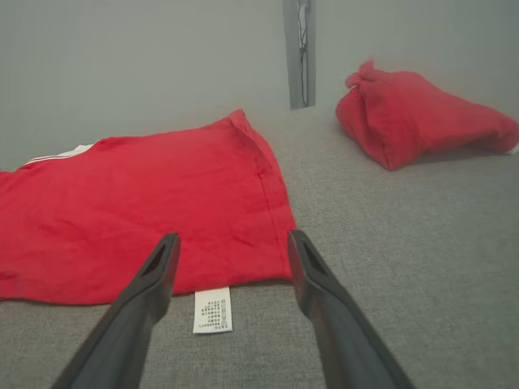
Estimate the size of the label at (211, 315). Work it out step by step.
Physical span ~ 2.9 cm
Edge pixels: (210, 290), (212, 333)
Span in the image = sqrt((212 - 210)**2 + (333 - 290)**2) = 43 px
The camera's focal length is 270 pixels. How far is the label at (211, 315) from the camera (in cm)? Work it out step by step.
Depth = focal length * physical span / span in the image = 270 * 2.9 / 43 = 18.2 cm
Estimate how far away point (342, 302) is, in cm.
7.4
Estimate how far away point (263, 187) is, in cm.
25.6
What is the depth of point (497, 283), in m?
0.154
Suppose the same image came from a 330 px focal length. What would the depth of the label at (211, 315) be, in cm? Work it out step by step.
Depth = focal length * physical span / span in the image = 330 * 2.9 / 43 = 22.3 cm
